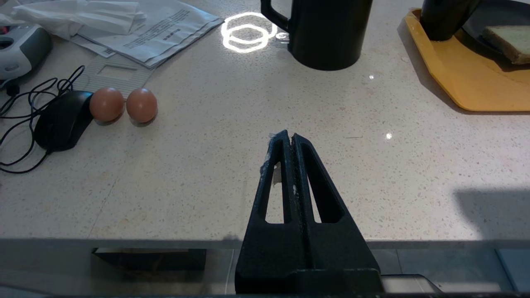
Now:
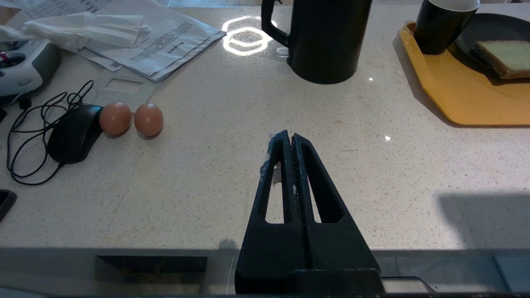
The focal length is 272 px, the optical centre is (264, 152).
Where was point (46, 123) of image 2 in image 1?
[33, 109]
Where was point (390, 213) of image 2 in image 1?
[398, 202]
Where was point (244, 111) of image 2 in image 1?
[242, 97]
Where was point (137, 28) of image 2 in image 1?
[132, 15]
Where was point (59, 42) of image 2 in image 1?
[50, 28]
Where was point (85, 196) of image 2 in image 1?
[73, 184]
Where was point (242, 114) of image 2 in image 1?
[240, 100]
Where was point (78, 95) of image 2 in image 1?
[68, 81]
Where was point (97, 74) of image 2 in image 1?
[89, 60]
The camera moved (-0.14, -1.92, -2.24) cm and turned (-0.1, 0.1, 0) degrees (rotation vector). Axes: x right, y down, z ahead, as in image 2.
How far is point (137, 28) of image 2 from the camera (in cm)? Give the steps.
In image 1: (132, 15)
Lens distortion: small
Corrected for the turn = (132, 15) rotated by (0.1, -0.1, 0) degrees = (131, 14)
Disparity in y = 14 − 28 = -14 px
Pixels from centre = 14 − 152 = -138 px
Depth = (focal length × move down − pixels from centre × move ahead) / disparity = (272 × (-1.92) − (-138) × (-2.24)) / (-14) = (-522.24 − 309.12) / (-14) = -831.36 / (-14) = 59.4 cm
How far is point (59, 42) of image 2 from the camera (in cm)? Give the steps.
In image 1: (50, 28)
Lens distortion: small
Corrected for the turn = (50, 28) rotated by (0.1, -0.1, 0) degrees = (49, 27)
Disparity in y = 27 − 42 = -15 px
Pixels from centre = 27 − 152 = -125 px
Depth = (focal length × move down − pixels from centre × move ahead) / disparity = (272 × (-1.92) − (-125) × (-2.24)) / (-15) = (-522.24 − 280) / (-15) = -802.24 / (-15) = 53.5 cm
